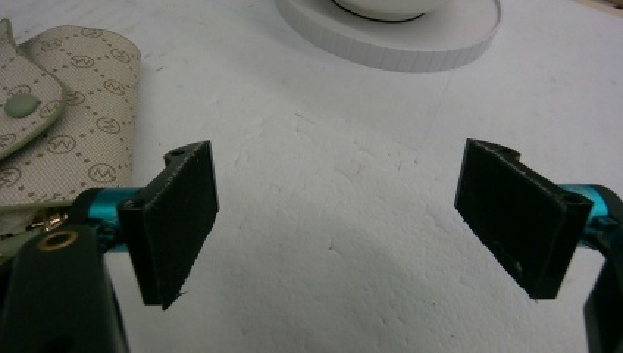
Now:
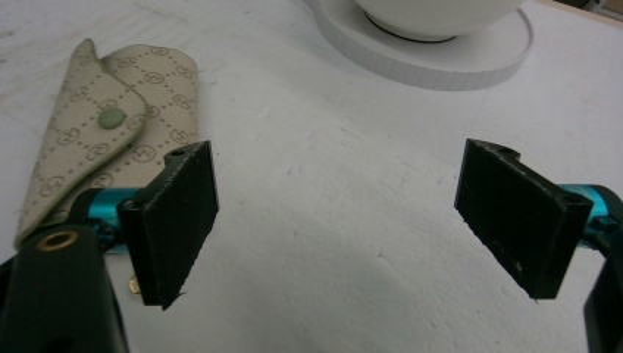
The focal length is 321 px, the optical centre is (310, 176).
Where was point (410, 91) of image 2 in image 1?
[372, 74]
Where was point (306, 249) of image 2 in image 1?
[250, 243]
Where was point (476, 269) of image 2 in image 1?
[434, 259]
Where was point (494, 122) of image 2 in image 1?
[459, 104]
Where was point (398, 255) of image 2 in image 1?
[351, 246]
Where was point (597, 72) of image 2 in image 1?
[566, 51]
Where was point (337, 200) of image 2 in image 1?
[287, 190]
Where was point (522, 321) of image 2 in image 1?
[480, 312]
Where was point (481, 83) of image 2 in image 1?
[446, 63]
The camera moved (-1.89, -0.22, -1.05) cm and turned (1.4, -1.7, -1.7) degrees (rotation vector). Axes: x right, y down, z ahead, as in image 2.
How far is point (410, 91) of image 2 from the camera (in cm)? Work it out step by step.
In image 1: (372, 74)
Lens distortion: small
Without the rotation = (372, 74) rotated by (-1.4, 1.7, 1.7) degrees = (384, 84)
Disparity in x = 384 − 410 = -26 px
Pixels from centre = 384 − 310 = 74 px
Depth = (focal length × move right − pixels from centre × move ahead) / disparity = (321 × (-1.89) − 74 × (-1.05)) / (-26) = (-606.69 − (-77.7)) / (-26) = -528.99 / (-26) = 20.3 cm
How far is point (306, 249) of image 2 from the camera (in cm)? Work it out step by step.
In image 1: (250, 243)
Lens distortion: small
Without the rotation = (250, 243) rotated by (-1.4, 1.7, 1.7) degrees = (257, 249)
Disparity in x = 257 − 306 = -49 px
Pixels from centre = 257 − 310 = -53 px
Depth = (focal length × move right − pixels from centre × move ahead) / disparity = (321 × (-1.89) − (-53) × (-1.05)) / (-49) = (-606.69 − 55.65) / (-49) = -662.34 / (-49) = 13.5 cm
